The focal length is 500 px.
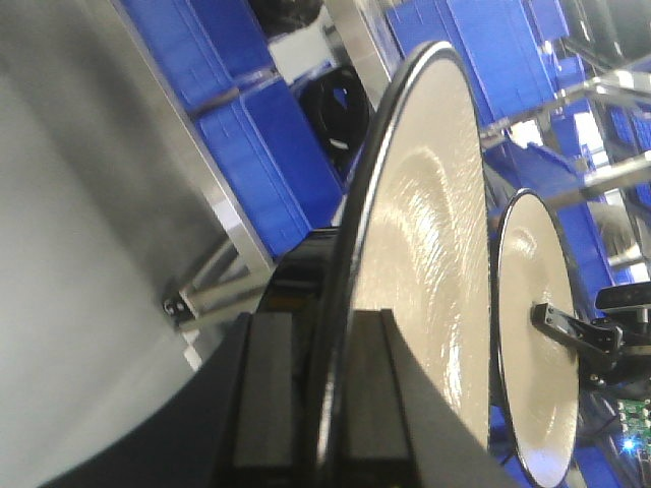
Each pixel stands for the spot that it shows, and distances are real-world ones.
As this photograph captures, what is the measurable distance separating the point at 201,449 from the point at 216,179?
3.863 feet

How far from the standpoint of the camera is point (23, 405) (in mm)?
1048

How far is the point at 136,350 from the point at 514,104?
120.3 cm

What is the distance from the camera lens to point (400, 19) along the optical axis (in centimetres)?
132.2

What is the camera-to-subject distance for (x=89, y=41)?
5.146ft

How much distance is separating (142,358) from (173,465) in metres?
1.409

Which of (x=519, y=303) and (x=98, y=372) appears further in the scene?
(x=98, y=372)

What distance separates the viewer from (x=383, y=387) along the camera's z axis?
0.282 ft

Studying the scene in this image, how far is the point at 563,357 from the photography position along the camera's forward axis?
17.80 inches

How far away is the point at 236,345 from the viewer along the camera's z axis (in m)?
0.100

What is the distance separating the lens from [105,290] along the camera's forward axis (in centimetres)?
131.2

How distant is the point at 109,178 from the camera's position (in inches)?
56.90

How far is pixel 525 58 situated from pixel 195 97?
2.728ft

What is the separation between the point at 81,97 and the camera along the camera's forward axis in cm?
146.3

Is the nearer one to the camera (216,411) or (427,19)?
(216,411)

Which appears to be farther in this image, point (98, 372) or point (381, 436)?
point (98, 372)

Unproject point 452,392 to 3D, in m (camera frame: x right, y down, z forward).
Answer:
(0.063, 0.077, 0.225)

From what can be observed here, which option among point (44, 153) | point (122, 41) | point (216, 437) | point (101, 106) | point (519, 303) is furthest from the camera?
point (101, 106)

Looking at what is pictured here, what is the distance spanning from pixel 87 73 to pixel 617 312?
1511mm

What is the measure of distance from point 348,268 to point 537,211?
0.404m

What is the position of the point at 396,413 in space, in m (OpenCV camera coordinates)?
(0.013, 0.031, 0.080)

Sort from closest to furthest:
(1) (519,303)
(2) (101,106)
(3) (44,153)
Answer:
(1) (519,303), (3) (44,153), (2) (101,106)

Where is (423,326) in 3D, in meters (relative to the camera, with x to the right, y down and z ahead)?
(0.045, 0.044, 0.204)
